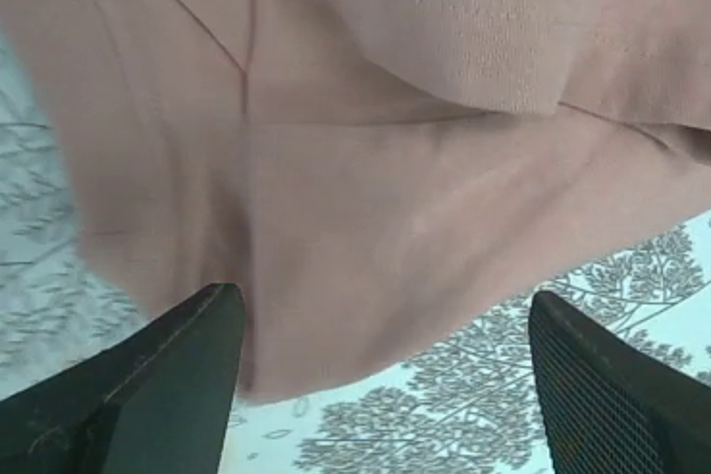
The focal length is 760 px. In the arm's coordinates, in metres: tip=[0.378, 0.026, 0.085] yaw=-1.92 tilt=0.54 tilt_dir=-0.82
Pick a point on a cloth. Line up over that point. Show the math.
Cloth: pixel (390, 31)
Going straight down, the gripper lands at: (336, 221)
Error right in the picture ≈ 0.009 m
Error up in the picture ≈ 0.049 m
Picture right, in the arm's axes = (cos(yaw), sin(yaw)) = (cos(-1.92), sin(-1.92)) = (-0.342, -0.940)
Picture up, in the arm's axes = (-sin(yaw), cos(yaw)) = (0.940, -0.342)
Move = error right × picture right + error up × picture up = 0.009 × (-0.342, -0.940) + 0.049 × (0.940, -0.342) = (0.043, -0.025) m
Goal = tip + move = (0.378, 0.026) + (0.043, -0.025) = (0.421, 0.001) m
Length of the move = √(0.043² + (-0.025)²) = 0.050 m
Already lined up (within 0.02 m)? 0.050 ≥ 0.02, so no
